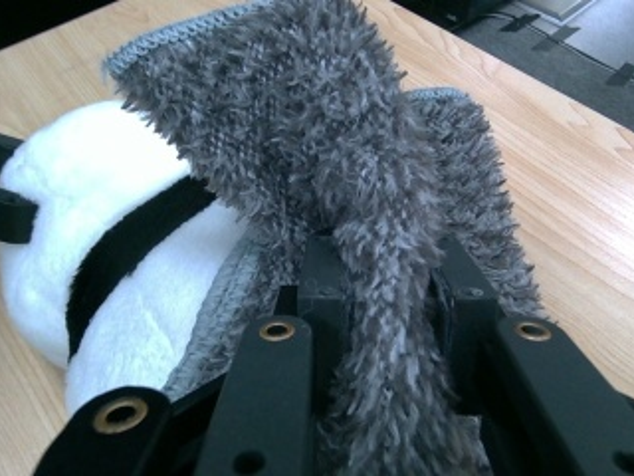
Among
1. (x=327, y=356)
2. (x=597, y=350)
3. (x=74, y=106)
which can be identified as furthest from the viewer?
(x=74, y=106)

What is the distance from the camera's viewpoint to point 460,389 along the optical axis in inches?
3.03

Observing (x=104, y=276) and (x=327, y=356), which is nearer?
(x=327, y=356)

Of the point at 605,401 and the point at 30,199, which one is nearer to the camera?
the point at 605,401

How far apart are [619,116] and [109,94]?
136.2 centimetres

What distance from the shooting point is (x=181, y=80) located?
0.322ft

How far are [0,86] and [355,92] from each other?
0.418 m

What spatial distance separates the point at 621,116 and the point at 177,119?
4.824ft

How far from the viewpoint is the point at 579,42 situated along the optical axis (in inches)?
54.47

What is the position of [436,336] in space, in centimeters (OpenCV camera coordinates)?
(2.3, 1.8, 7.9)

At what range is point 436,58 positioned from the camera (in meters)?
0.374

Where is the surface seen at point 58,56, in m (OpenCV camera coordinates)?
(-0.235, -0.166, 0.406)

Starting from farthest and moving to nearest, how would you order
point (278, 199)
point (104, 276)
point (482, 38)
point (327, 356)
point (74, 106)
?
point (482, 38), point (74, 106), point (104, 276), point (278, 199), point (327, 356)

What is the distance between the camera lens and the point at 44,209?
0.617 ft

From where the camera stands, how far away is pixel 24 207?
0.624 ft

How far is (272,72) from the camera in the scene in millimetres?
97

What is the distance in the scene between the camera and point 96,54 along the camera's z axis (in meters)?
0.404

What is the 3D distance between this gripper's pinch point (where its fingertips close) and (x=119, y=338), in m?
0.092

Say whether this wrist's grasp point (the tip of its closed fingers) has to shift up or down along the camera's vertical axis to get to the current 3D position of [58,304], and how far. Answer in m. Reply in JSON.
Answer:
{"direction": "down", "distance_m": 0.021}

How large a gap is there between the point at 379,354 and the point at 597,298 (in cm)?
23.1

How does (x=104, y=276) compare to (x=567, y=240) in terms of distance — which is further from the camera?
(x=567, y=240)

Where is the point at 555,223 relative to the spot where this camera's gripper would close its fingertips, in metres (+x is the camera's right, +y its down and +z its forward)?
(0.142, -0.016, 0.164)

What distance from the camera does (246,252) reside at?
114mm

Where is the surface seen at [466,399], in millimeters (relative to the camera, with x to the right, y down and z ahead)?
(27, 30, 77)

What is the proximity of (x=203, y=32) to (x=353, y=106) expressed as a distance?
3.8cm

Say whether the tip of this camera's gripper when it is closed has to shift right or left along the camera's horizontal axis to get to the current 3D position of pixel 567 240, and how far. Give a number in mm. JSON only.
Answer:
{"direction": "right", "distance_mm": 146}

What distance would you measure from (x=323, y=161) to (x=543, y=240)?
0.744 ft
